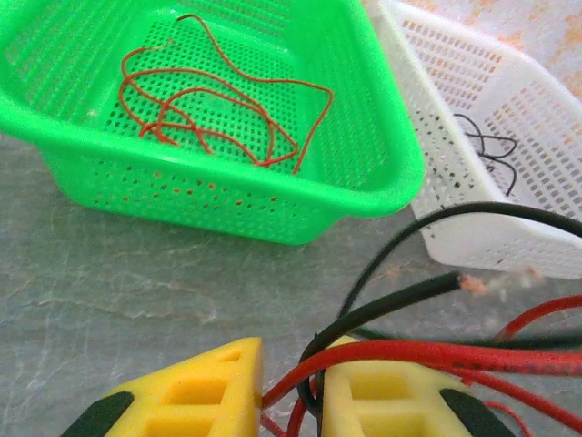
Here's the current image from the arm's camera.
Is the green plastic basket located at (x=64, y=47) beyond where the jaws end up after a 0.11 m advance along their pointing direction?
Yes
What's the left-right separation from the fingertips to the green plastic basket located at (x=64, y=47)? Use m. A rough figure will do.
0.16 to the left
